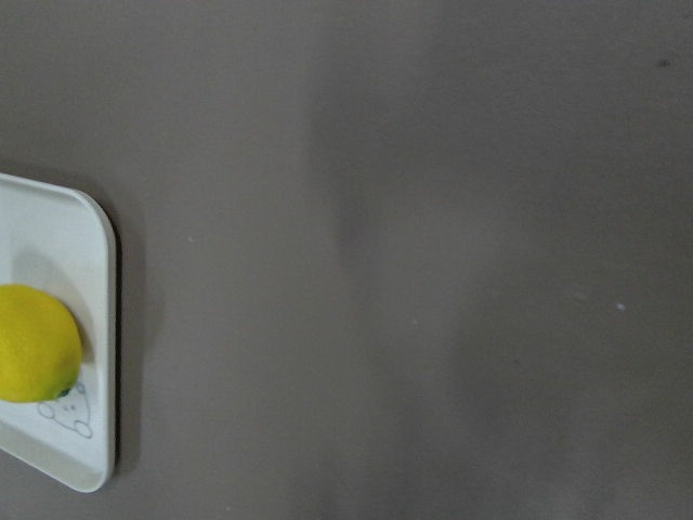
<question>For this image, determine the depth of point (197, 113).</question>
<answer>274 millimetres.</answer>
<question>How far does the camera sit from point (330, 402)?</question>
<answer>276 millimetres.</answer>
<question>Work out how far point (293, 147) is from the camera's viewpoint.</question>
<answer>254 millimetres.</answer>
